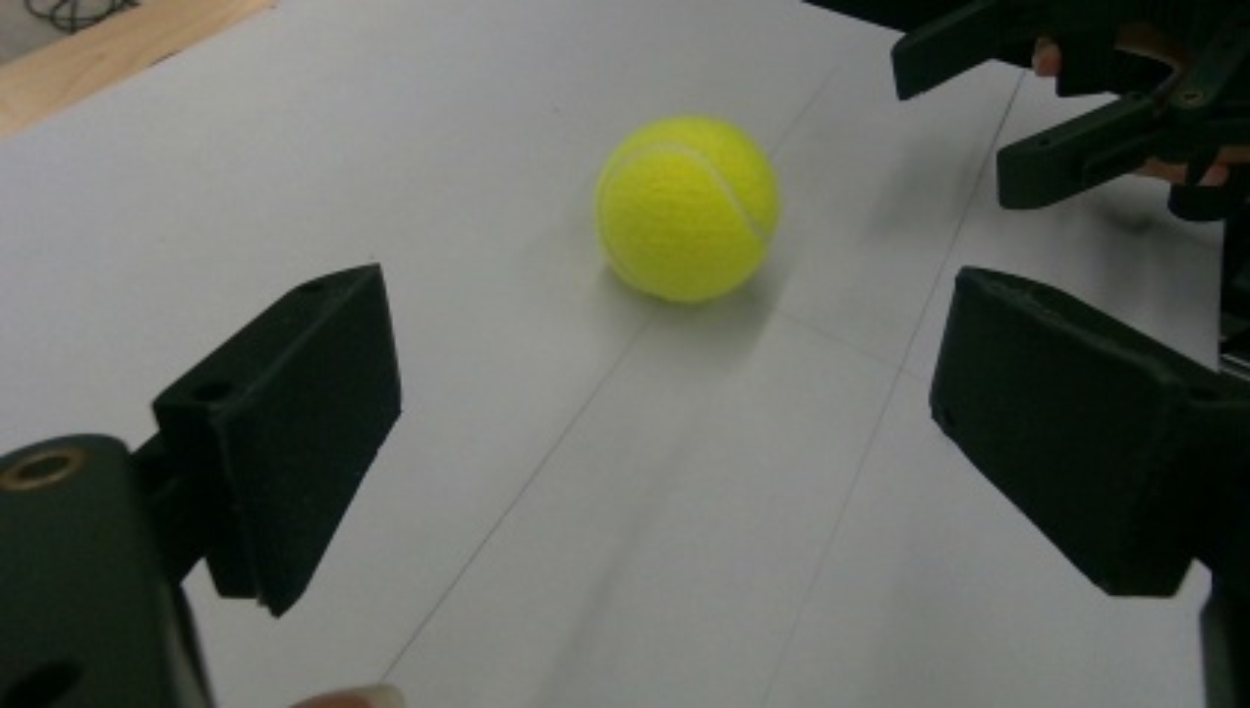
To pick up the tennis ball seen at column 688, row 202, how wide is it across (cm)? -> About 6.3 cm across.
